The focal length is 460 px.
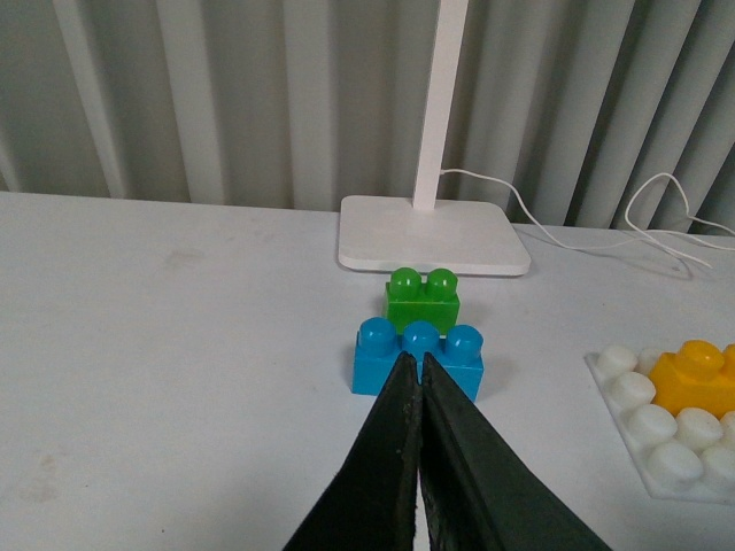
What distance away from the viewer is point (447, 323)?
406mm

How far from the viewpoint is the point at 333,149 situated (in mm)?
632

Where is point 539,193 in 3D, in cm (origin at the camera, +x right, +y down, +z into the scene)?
(24.5, -12.6, 64.9)

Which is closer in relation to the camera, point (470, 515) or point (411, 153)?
point (470, 515)

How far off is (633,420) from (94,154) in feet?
2.43

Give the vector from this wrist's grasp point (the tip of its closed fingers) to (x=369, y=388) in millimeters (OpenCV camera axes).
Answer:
(-8, 63, 249)

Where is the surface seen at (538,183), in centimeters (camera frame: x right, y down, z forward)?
(24.3, -14.1, 64.8)

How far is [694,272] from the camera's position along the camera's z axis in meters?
0.55

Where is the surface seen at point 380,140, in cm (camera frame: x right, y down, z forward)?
(2.0, -20.1, 65.2)

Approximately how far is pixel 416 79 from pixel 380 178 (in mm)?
147

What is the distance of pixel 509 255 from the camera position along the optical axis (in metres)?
0.53

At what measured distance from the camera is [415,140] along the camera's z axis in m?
0.63

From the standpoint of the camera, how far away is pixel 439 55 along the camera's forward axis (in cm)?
50.1

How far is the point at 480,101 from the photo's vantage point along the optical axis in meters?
0.60

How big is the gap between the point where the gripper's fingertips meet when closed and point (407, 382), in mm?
16

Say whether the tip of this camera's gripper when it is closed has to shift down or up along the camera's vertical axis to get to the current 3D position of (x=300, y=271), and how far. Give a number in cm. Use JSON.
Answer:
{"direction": "up", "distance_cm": 3.0}

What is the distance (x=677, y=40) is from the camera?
1.655 ft

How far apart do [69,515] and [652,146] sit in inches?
27.50

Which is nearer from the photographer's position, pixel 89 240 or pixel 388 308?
pixel 388 308

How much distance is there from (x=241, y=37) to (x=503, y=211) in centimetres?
41.9

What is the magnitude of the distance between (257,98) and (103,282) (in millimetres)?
318

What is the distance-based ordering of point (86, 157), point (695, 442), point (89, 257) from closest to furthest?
point (695, 442), point (89, 257), point (86, 157)

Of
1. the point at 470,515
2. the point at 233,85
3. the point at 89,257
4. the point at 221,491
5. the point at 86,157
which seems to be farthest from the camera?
the point at 86,157

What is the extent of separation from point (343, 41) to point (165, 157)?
311mm

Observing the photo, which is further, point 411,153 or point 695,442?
point 411,153

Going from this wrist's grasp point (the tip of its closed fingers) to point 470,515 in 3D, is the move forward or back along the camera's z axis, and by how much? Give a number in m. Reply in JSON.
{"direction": "back", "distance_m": 0.038}

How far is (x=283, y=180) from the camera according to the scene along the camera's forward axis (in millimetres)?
679
